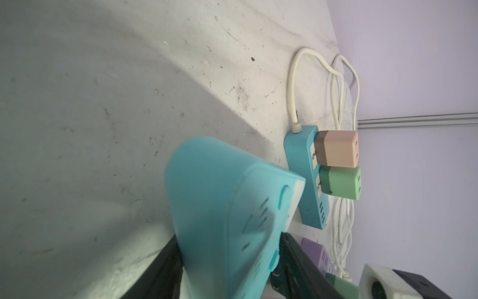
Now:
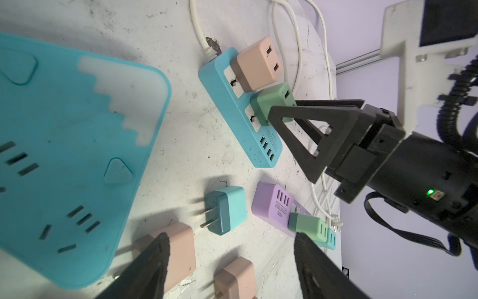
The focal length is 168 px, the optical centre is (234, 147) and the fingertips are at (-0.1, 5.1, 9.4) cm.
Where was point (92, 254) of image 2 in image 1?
out of view
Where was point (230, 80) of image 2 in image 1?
[312, 155]
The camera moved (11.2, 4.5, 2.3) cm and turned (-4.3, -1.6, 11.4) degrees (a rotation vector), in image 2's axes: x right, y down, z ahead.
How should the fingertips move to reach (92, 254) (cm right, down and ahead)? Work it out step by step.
In image 1: out of view, so can't triangulate
Depth ≈ 10.0 cm
Right of the camera ≈ -8.5 cm
Down from the camera ≈ 6.0 cm
Offset = (right, down, depth) − fingertips = (-8.5, 6.0, 10.0) − (-0.1, 5.1, 9.4) = (-8.4, 0.9, 0.6) cm
Between the fingers? no
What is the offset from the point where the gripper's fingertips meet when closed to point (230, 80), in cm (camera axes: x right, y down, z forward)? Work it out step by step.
In image 1: (312, 155)
Lens distortion: small
With the camera's turn undone = (312, 155) rotated by (4.3, 1.6, -11.4) degrees = (317, 126)
Shift in x = 317 − 230 = 87 px
Pixels from centre = 317 − 234 = 83 px
Depth = (focal length × move right − pixels from centre × move ahead) / shift = (168 × 11.2 − 83 × 2.3) / 87 = (1881.6 − 190.9) / 87 = 1690.7 / 87 = 19.4 cm
Right of the camera ≈ -0.5 cm
Down from the camera ≈ -7.1 cm
Offset = (right, down, depth) − fingertips = (-0.5, -7.1, 19.4) − (-0.1, 5.1, 9.4) = (-0.4, -12.2, 10.0) cm
Between the fingers? no
